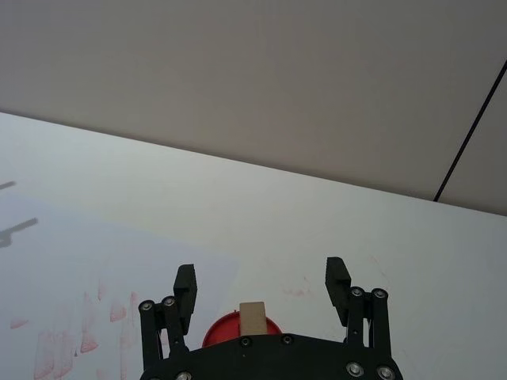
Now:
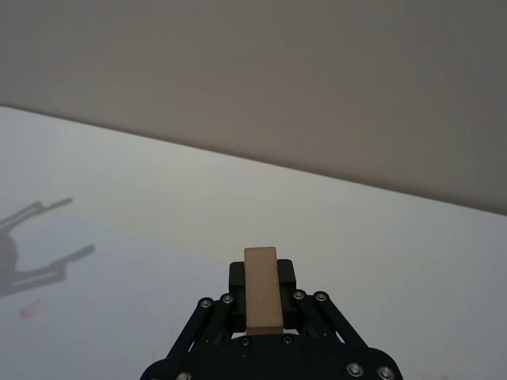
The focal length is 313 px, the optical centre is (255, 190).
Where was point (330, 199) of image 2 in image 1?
[241, 176]
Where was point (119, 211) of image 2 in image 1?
[60, 190]
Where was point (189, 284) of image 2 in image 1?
[121, 242]
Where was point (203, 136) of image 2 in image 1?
[138, 128]
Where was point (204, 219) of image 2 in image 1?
[135, 194]
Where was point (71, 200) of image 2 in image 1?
[15, 183]
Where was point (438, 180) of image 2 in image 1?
[324, 159]
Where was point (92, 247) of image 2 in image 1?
[35, 220]
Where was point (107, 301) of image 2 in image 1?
[50, 258]
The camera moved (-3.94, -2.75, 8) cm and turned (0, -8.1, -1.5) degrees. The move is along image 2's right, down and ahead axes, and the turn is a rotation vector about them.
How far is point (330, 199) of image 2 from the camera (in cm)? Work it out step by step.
Same point in image 1: (241, 176)
Lens distortion: small
Corrected for the turn = (241, 176) rotated by (0, 8.1, 1.5) degrees = (286, 176)
Disparity in x = 286 - 330 = -44 px
Pixels from centre = 286 - 255 = 31 px
Depth = (focal length * move right - pixels from centre * move ahead) / disparity = (313 * (-3.94) - 31 * 8) / (-44) = (-1233.22 - 248) / (-44) = -1481.22 / (-44) = 33.7 cm
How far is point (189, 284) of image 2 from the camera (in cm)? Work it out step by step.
Same point in image 1: (121, 242)
Lens distortion: small
Corrected for the turn = (121, 242) rotated by (0, 8.1, 1.5) degrees = (169, 237)
Disparity in y = 237 - 284 = -47 px
Pixels from centre = 237 - 190 = 47 px
Depth = (focal length * move down - pixels from centre * move ahead) / disparity = (313 * (-2.75) - 47 * 8) / (-47) = (-860.75 - 376) / (-47) = -1236.75 / (-47) = 26.3 cm
